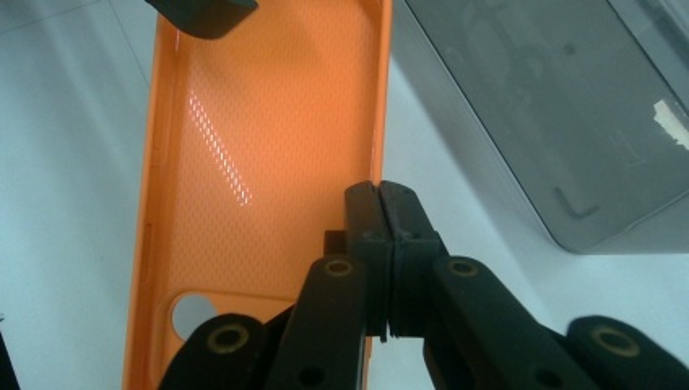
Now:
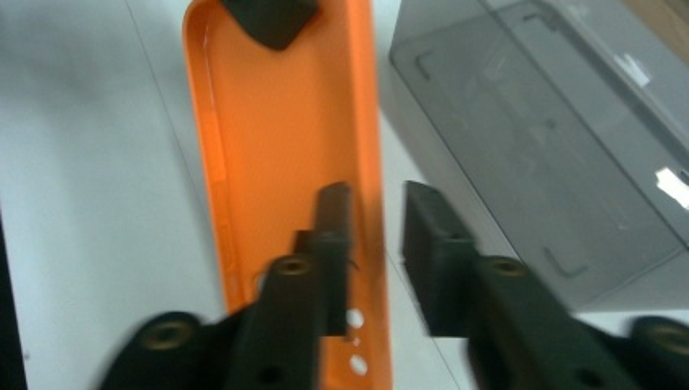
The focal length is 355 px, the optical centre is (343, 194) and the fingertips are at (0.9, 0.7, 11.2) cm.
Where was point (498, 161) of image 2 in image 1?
[508, 96]
